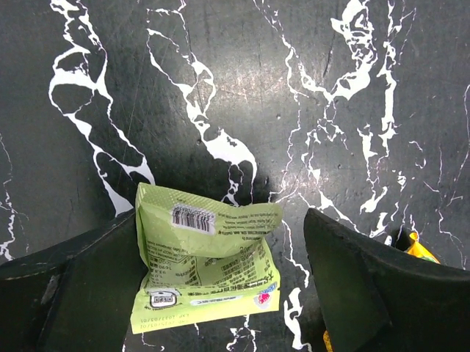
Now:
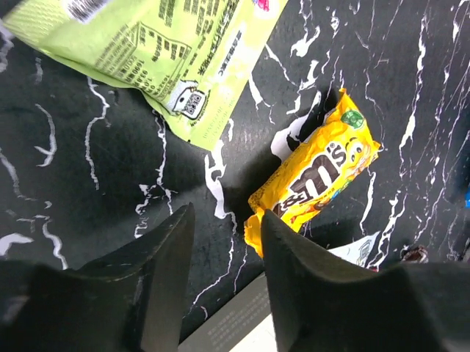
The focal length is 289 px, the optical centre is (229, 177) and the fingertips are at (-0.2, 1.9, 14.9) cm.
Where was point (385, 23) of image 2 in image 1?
[455, 168]
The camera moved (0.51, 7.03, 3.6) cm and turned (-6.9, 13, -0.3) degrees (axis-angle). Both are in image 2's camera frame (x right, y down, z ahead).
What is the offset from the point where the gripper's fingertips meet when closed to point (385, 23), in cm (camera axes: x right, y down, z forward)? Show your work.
In image 1: (455, 168)
Lens distortion: small
Corrected for the turn = (455, 168) rotated by (6.9, -13, 0.3) degrees = (366, 137)
Shift in y = 137 - 23 = 114 px
Pixels from centre = 137 - 177 = -40 px
Depth = (focal length × move down - pixels from centre × move ahead) / shift = (289 × 7.03 - (-40) × 3.6) / 114 = (2031.67 - (-144)) / 114 = 2175.67 / 114 = 19.1 cm
Right of the camera ≈ 10.5 cm
Down from the camera ≈ -10.4 cm
Offset = (right, down, depth) - fingertips = (10.5, -10.4, 19.1) - (-0.2, 1.9, 14.9) = (10.7, -12.3, 4.2) cm
If I closed now, would that point be between the fingertips? no
